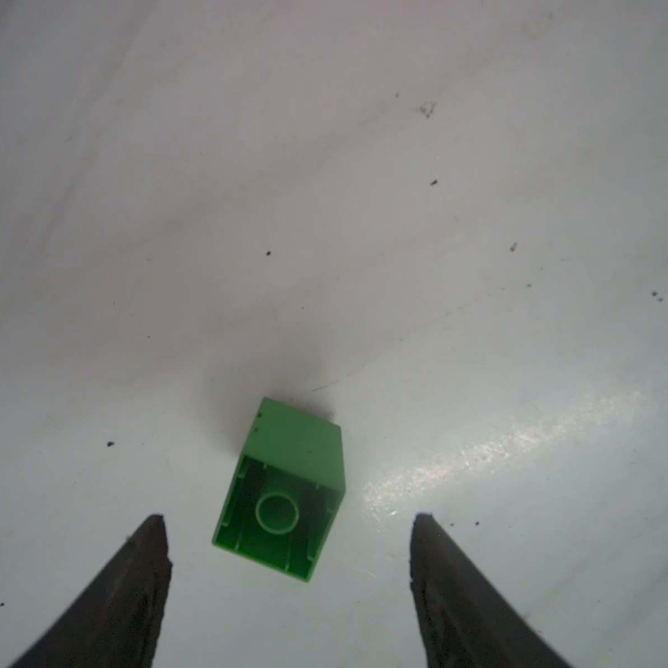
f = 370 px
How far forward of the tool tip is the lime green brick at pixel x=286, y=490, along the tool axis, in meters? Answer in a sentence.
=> Projected onto the approach axis, the distance from the fingertips to the lime green brick at pixel x=286, y=490 comes to 0.018 meters.
